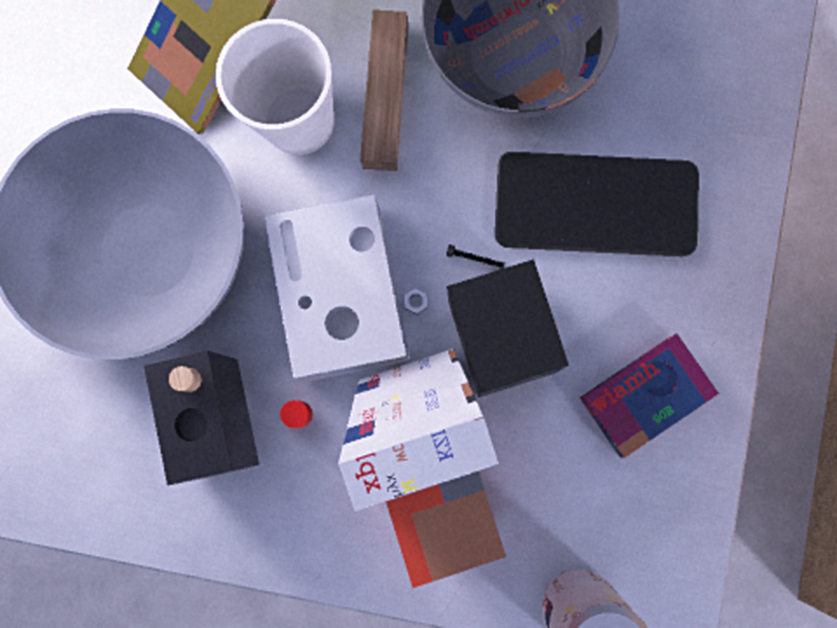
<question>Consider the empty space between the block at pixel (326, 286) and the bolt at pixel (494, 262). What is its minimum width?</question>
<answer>About 4.1 cm</answer>
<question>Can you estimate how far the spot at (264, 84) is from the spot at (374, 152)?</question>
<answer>About 9.2 cm</answer>
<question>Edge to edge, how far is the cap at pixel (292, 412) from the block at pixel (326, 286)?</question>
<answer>About 1.4 cm</answer>
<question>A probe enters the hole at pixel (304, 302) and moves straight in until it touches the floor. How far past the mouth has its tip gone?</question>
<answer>About 1.0 cm</answer>
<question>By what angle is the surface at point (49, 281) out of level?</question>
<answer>About 53 deg</answer>
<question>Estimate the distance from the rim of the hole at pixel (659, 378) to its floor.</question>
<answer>About 0.4 cm</answer>
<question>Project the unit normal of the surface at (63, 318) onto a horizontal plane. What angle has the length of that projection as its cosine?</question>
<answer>About 30 deg</answer>
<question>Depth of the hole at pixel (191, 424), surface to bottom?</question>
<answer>About 1.0 cm</answer>
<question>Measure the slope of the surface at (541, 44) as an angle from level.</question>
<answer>About 0 deg</answer>
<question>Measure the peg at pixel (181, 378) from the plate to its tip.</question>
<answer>About 1.7 cm</answer>
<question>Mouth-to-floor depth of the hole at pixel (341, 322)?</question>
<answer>About 1.8 cm</answer>
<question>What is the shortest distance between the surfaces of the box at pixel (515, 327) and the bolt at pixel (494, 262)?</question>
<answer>About 1.2 cm</answer>
